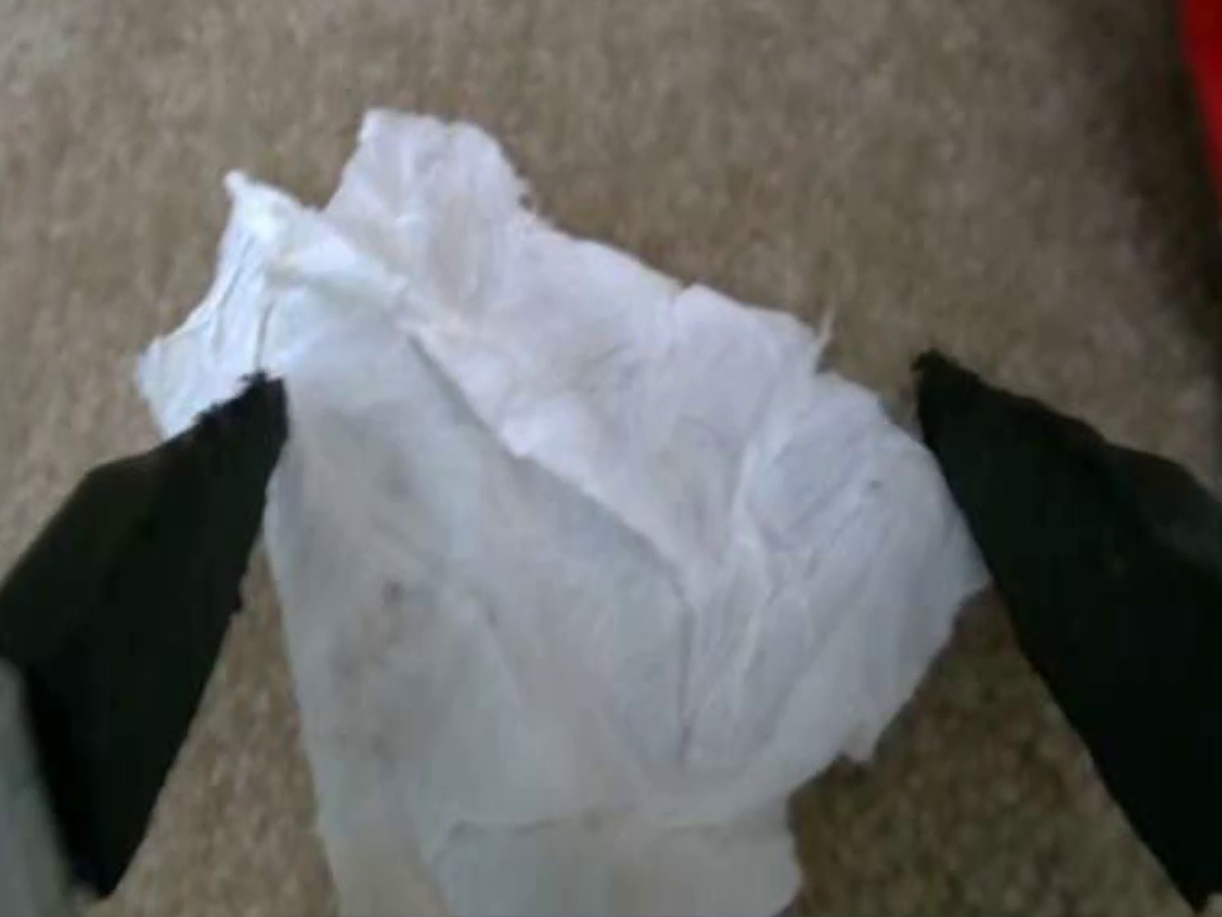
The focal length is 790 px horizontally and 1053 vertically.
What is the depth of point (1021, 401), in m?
0.102
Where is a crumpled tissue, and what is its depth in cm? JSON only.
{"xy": [567, 607], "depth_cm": 11.6}
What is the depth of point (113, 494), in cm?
9.0
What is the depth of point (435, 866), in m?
0.113
